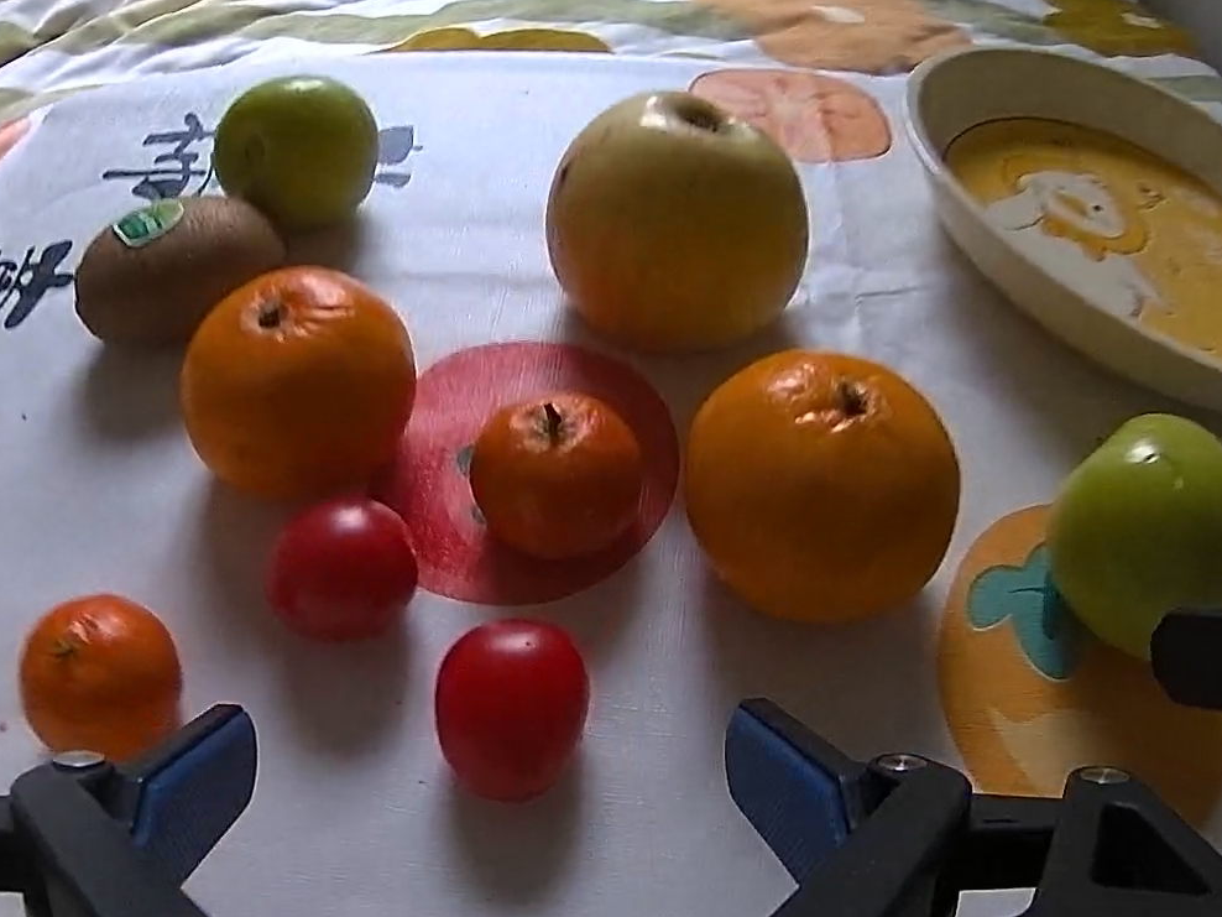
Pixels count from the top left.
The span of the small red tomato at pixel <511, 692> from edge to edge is 28 millimetres.
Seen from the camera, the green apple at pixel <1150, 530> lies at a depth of 156 millimetres.
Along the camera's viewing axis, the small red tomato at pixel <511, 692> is 166 millimetres out.
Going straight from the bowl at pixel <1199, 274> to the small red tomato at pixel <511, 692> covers 290 millimetres.
